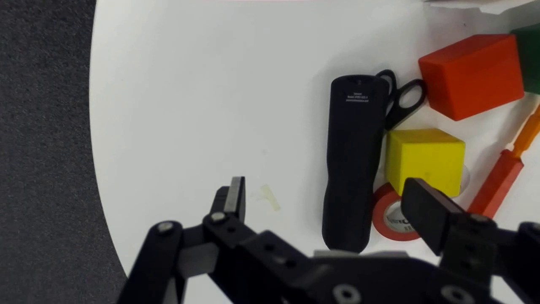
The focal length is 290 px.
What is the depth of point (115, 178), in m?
0.348
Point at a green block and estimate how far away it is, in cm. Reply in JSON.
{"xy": [527, 55], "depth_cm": 22.7}
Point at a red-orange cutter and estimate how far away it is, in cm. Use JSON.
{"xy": [493, 186], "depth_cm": 28.1}
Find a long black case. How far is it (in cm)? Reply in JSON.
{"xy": [354, 156], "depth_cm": 27.4}
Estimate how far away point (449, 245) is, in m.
0.092
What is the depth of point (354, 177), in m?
0.282
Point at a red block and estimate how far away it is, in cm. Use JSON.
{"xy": [476, 78], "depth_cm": 21.7}
